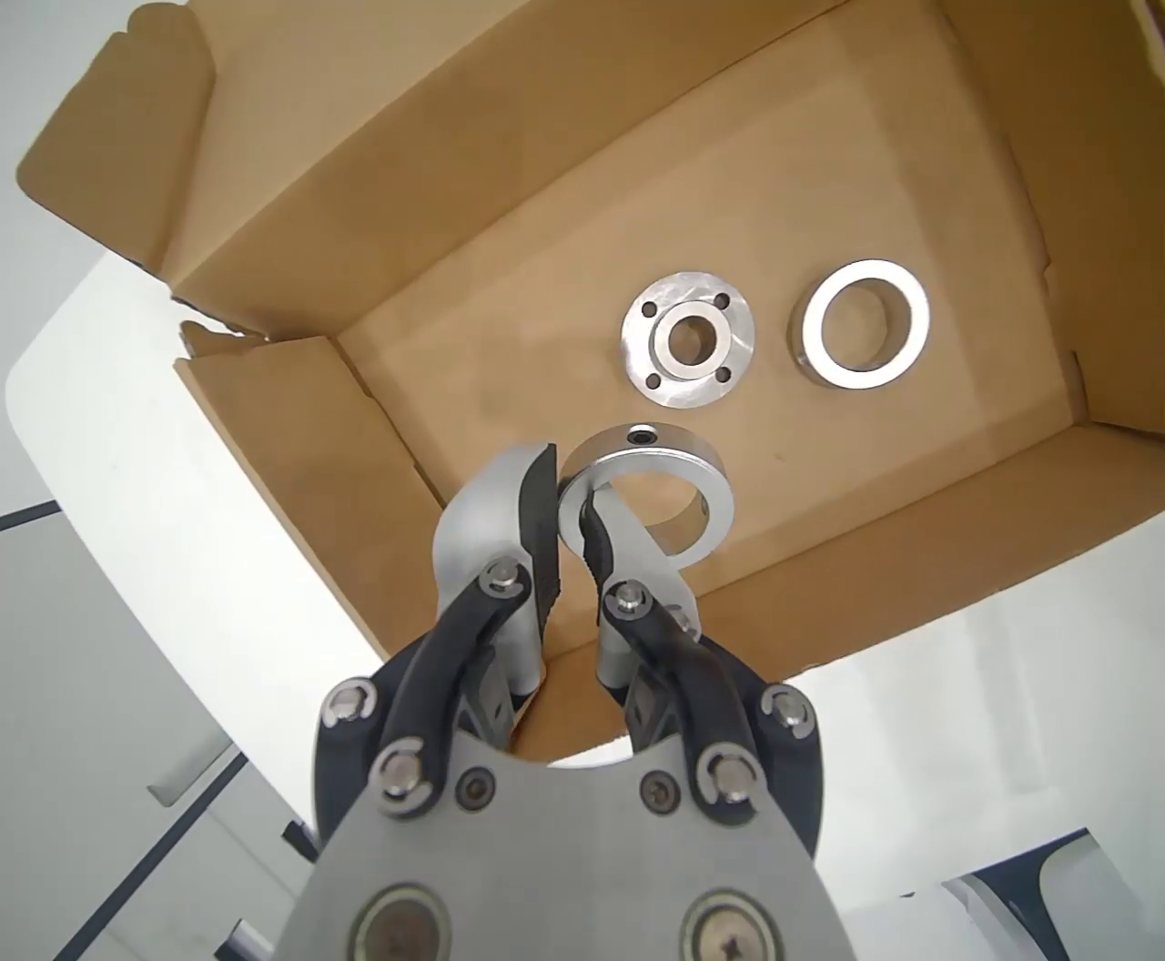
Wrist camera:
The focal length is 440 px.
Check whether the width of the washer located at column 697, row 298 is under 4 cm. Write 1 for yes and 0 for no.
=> 0
